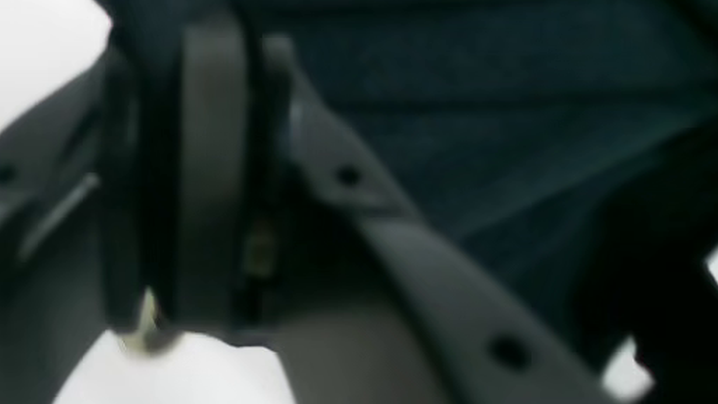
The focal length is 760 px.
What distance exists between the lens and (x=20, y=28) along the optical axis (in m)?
0.56

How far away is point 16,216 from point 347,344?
3.8 centimetres

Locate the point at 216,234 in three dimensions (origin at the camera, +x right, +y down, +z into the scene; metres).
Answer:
(-0.019, 0.004, 0.101)

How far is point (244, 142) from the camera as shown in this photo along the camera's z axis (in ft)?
0.33

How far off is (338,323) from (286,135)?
24 millimetres

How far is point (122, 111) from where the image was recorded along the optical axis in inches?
3.70

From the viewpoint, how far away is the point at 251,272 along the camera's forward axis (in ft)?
0.34

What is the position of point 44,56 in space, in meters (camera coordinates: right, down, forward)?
(-0.258, -0.118, 0.586)

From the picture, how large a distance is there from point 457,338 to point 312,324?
29 millimetres

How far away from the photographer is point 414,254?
0.08 metres

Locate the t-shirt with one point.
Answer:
(678, 51)

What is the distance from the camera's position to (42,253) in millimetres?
79

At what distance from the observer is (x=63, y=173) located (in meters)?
0.09

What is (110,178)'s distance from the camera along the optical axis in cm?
9.1
